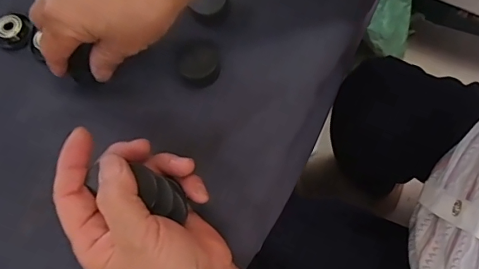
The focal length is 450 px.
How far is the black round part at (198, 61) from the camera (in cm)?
35.4
